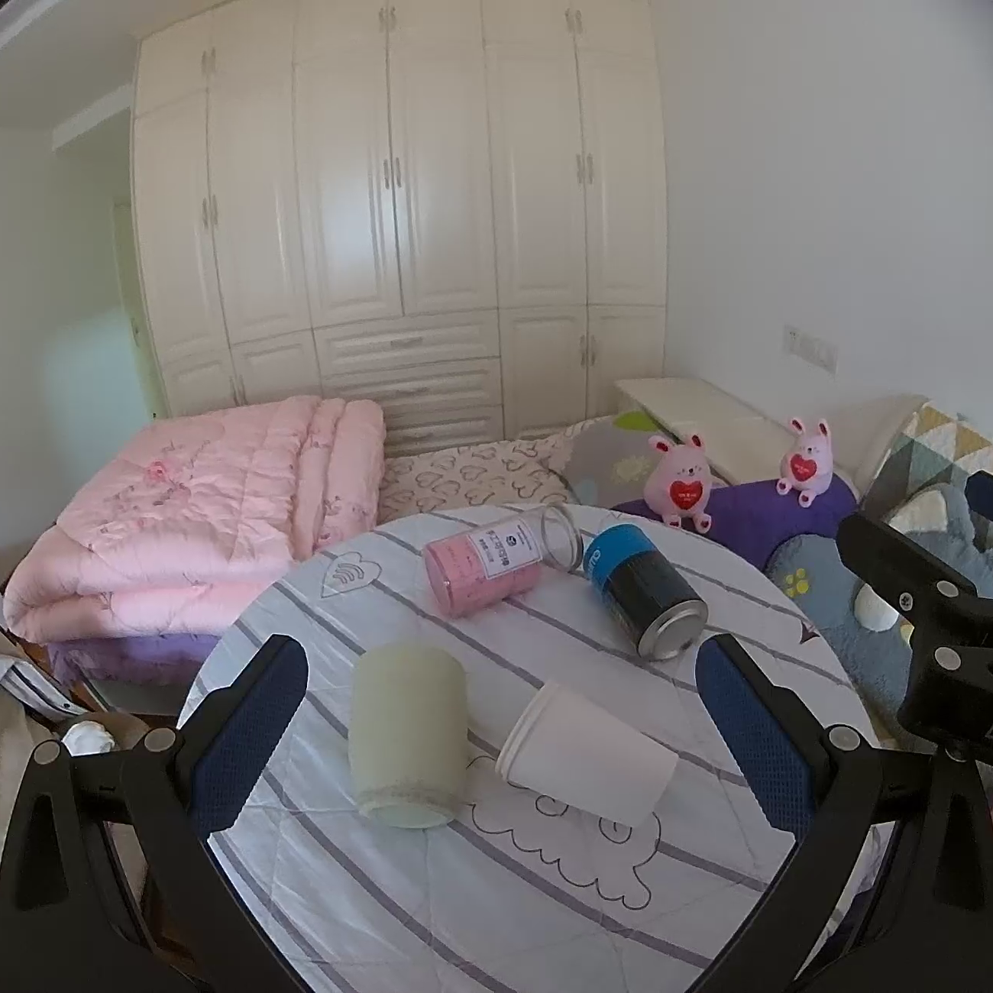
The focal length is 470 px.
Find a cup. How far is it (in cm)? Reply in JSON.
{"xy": [590, 757], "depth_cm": 22.6}
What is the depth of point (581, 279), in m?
1.841
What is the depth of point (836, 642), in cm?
63.6
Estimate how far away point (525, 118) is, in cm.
144.7
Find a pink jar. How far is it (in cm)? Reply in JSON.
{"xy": [490, 564], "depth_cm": 38.2}
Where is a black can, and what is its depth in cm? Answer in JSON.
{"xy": [643, 593], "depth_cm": 34.1}
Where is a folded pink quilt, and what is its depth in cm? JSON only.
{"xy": [204, 520], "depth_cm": 85.0}
